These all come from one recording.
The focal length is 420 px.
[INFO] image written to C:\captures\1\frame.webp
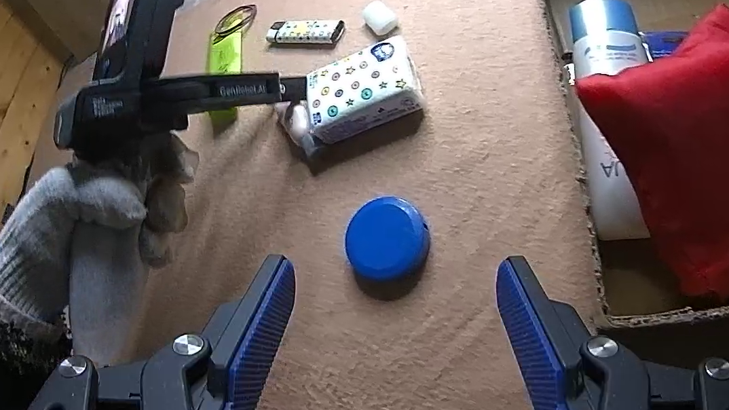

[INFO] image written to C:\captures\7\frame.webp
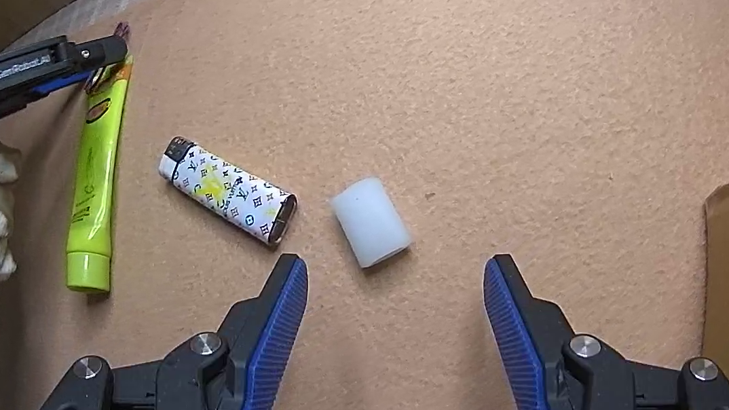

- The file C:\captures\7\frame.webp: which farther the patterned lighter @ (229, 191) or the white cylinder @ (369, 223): The patterned lighter
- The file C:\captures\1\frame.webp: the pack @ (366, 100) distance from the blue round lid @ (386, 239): 89 mm
